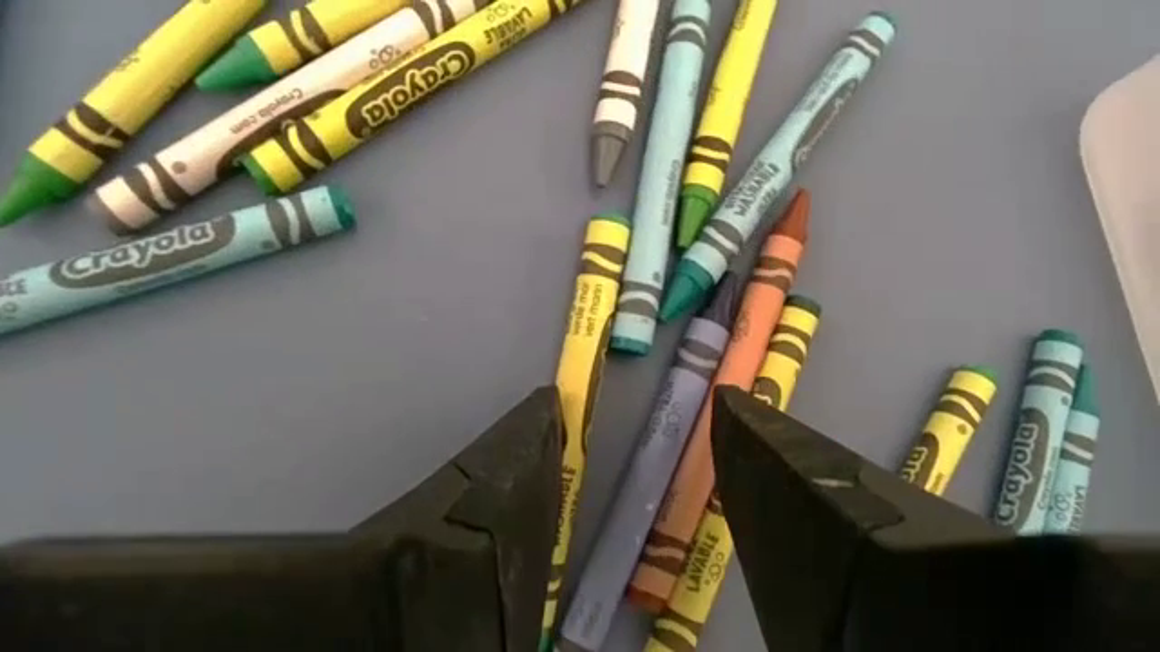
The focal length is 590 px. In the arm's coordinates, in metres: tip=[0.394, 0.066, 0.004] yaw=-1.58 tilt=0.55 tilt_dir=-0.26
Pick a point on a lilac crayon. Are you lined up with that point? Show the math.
Lilac crayon: at (657, 450)
Spot straight below the gripper: (624, 422)
Offset right in the image ~ 0.006 m
Offset up in the image ~ -0.006 m
Image right, in the arm's axes = (cos(yaw), sin(yaw)) = (cos(-1.58), sin(-1.58)) = (-0.009, -1.000)
Image up, in the arm's axes = (-sin(yaw), cos(yaw)) = (1.000, -0.009)
Move = offset right * image right + offset up * image up = 0.006 * (-0.009, -1.000) + (-0.006) * (1.000, -0.009) = (-0.006, -0.006) m
New position = tip + move = (0.394, 0.066) + (-0.006, -0.006) = (0.388, 0.060) m
Length of the move = sqrt((-0.006)**2 + (-0.006)**2) = 0.008 m
Lined up (within 0.02 m)? 0.008 < 0.02, so yes
